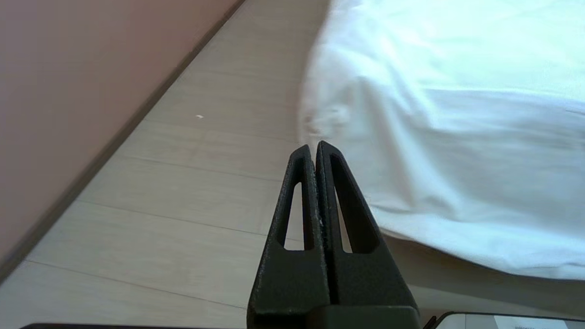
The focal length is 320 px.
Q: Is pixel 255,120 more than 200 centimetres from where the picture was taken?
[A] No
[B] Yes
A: [A]
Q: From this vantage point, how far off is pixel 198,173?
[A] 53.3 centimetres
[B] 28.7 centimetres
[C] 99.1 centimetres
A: [C]
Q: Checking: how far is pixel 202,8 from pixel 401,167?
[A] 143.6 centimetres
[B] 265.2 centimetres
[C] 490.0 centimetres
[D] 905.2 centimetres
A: [A]
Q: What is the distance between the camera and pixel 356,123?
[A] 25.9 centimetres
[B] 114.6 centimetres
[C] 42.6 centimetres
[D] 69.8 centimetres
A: [C]
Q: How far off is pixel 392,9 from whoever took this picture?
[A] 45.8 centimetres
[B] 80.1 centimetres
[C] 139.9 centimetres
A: [A]
